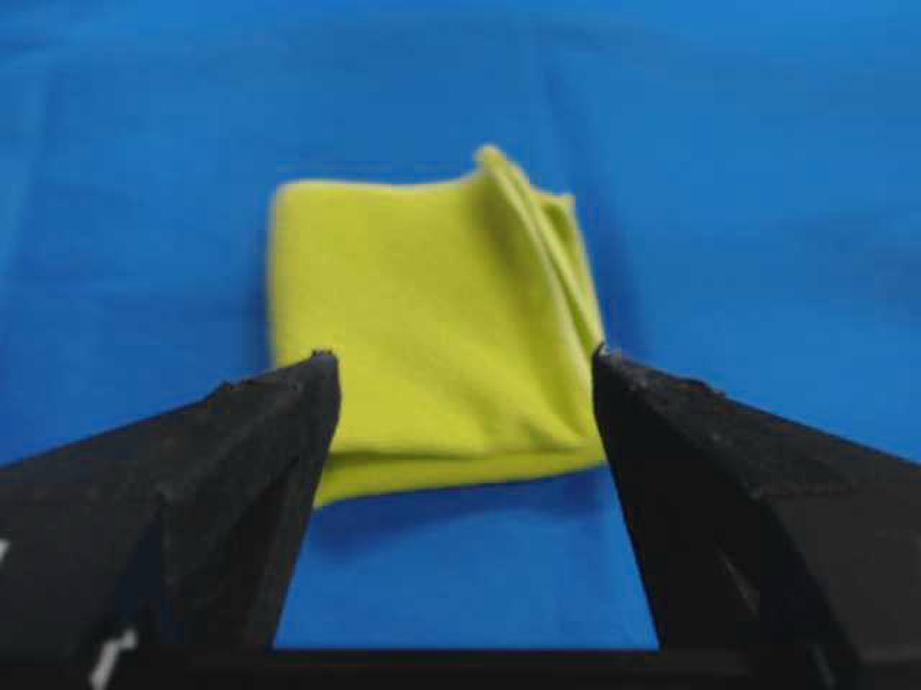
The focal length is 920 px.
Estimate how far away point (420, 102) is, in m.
0.489
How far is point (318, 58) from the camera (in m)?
0.514
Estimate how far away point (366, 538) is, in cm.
35.4
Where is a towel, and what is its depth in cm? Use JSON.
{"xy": [425, 324], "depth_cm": 37.6}
